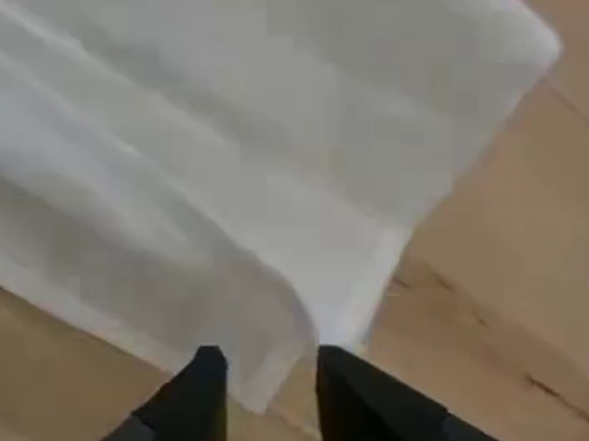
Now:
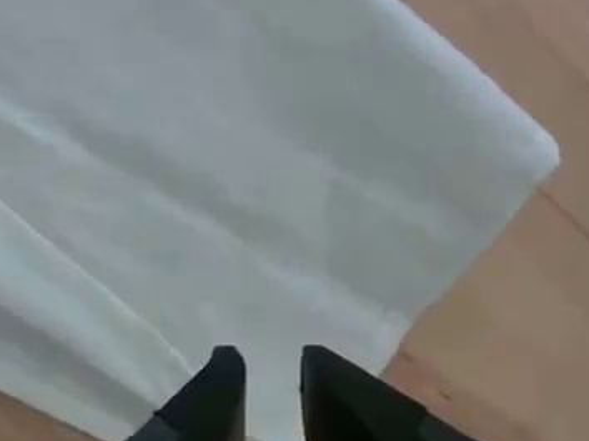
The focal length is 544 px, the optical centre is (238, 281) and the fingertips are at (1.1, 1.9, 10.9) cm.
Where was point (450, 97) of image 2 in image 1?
[458, 0]
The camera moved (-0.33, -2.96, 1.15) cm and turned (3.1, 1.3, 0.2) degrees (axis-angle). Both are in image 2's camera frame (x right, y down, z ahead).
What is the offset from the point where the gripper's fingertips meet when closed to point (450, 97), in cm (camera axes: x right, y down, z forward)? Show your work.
Same point in image 1: (458, 0)
Lens distortion: small
With the camera's turn undone = (458, 0) rotated by (-3.1, -1.3, -0.2) degrees = (437, 38)
Disparity in y = 38 - 97 = -59 px
Pixels from centre = 38 - 281 = -243 px
Depth = (focal length * move down - pixels from centre * move ahead) / disparity = (544 * (-2.96) - (-243) * 1.15) / (-59) = (-1610.24 - (-279.45)) / (-59) = -1330.79 / (-59) = 22.6 cm
Right of the camera ~ 8.9 cm
Down from the camera ~ -7.7 cm
From the fingertips = (right, down, depth) - fingertips = (8.9, -7.7, 22.6) - (1.1, 1.9, 10.9) = (7.8, -9.6, 11.7) cm
Between the fingers? no
